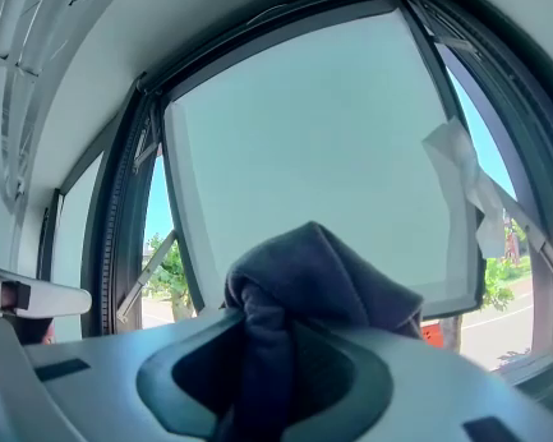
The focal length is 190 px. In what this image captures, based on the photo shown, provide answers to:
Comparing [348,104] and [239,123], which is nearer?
[348,104]

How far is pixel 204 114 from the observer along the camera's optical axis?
0.53m

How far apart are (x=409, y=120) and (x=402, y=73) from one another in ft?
0.40

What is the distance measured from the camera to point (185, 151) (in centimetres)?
57.2

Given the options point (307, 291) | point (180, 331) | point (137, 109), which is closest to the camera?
point (180, 331)

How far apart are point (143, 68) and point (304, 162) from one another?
27.04 inches

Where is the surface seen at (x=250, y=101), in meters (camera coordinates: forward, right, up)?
(0.477, -0.070, 0.331)

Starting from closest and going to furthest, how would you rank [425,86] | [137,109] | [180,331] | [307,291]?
[180,331]
[307,291]
[425,86]
[137,109]

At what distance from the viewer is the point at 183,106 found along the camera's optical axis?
559 mm

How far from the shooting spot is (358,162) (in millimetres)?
405

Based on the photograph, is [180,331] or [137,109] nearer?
[180,331]

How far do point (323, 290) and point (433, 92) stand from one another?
518 mm

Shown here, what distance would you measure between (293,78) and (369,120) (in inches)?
8.91

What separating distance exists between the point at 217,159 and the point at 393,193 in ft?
1.54

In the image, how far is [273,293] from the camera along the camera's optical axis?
0.300ft

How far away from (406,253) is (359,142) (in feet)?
0.90

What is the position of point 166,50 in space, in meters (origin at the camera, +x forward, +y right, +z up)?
(0.457, -0.366, 0.569)

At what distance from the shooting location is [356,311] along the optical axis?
0.08m

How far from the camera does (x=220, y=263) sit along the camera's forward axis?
57.1 centimetres

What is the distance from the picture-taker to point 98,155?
76.3cm

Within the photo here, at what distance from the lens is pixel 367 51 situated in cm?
35.5

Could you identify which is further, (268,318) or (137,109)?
(137,109)

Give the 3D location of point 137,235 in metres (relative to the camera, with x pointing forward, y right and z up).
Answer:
(0.469, -0.389, -0.043)
